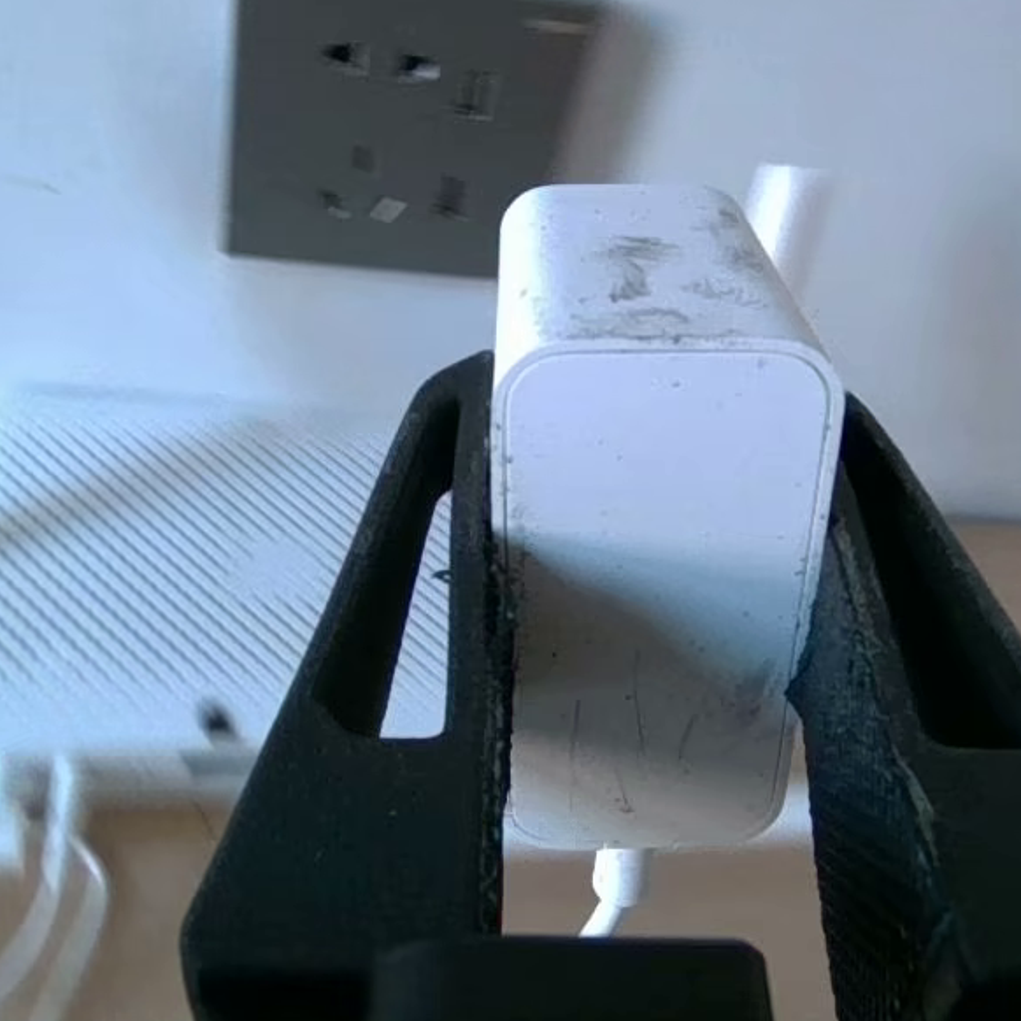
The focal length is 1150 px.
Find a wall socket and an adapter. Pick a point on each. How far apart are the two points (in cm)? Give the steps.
Wall socket: pixel (400, 109), depth ~ 29.5 cm
Adapter: pixel (667, 504), depth ~ 9.9 cm
Difference across the image ~ 10.2 cm
Depth difference = 29.5 - 9.9 = 19.6 cm
Distance = sqrt(difference across the image**2 + depth difference**2) = sqrt(10.2**2 + 19.6**2) = 22.1 cm
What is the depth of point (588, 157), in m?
0.316
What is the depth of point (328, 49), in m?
0.281
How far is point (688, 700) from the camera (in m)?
0.109
